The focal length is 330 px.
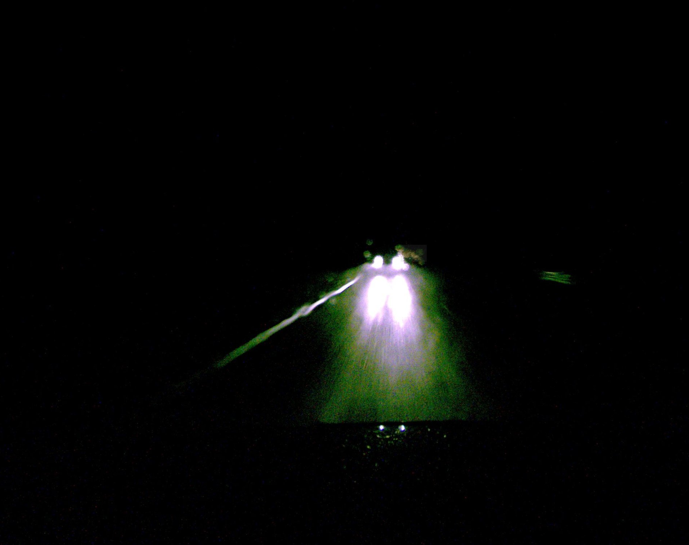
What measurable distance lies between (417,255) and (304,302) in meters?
55.6

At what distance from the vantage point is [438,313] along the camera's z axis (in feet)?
29.7

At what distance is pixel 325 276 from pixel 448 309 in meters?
10.2

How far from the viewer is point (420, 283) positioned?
17.3 meters

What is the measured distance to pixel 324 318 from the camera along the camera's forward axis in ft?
29.3

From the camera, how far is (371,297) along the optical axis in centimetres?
1227

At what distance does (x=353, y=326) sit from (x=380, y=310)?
78.2 inches

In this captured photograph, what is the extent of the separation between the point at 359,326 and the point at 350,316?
1.37m

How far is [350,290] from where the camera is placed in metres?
14.9

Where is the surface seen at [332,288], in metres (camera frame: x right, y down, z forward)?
(-0.54, 0.68, 14.85)

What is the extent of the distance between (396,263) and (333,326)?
739 inches

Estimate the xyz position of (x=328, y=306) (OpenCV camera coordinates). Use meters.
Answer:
(-0.52, 1.09, 11.02)

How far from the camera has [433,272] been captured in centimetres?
2475

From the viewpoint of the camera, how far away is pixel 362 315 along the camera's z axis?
356 inches

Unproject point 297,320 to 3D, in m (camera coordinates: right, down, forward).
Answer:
(-1.15, 1.20, 8.57)

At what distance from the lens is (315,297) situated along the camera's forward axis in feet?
38.8

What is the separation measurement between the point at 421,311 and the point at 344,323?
263cm

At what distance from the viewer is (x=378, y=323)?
788 cm
